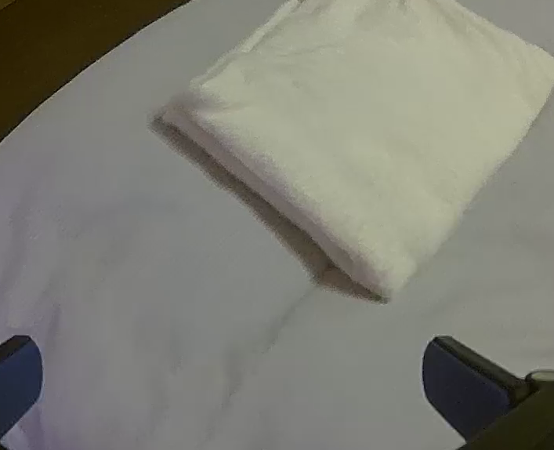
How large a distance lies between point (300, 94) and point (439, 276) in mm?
181

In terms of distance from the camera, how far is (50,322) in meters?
0.41

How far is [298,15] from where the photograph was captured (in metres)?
0.51

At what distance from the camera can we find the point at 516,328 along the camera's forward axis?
0.46 m

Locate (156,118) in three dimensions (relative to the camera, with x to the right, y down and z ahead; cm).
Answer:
(-9.8, -8.6, 46.6)

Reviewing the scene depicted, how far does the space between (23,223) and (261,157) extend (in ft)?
0.64

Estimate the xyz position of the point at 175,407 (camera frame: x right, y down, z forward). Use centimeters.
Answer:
(-7.1, 12.8, 39.6)

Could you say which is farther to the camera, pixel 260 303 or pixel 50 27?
pixel 50 27

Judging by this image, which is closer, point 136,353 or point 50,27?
point 136,353

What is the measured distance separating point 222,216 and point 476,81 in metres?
0.27

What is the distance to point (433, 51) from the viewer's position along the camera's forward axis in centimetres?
51.1

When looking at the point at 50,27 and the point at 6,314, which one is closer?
the point at 6,314

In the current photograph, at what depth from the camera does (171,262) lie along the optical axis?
0.43 metres

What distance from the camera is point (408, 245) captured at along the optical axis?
0.43 meters

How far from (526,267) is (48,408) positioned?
409 mm

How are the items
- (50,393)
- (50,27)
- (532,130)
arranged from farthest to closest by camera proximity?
1. (50,27)
2. (532,130)
3. (50,393)

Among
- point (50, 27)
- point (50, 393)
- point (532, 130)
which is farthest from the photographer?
point (50, 27)

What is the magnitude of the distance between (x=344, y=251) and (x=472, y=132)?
18.1 centimetres

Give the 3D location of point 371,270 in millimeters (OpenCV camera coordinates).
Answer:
(67, 32, 410)

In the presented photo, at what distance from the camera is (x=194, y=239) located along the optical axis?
0.43 m

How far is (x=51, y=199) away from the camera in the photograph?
43.9 cm

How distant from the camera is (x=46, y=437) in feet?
1.28

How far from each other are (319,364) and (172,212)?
157mm
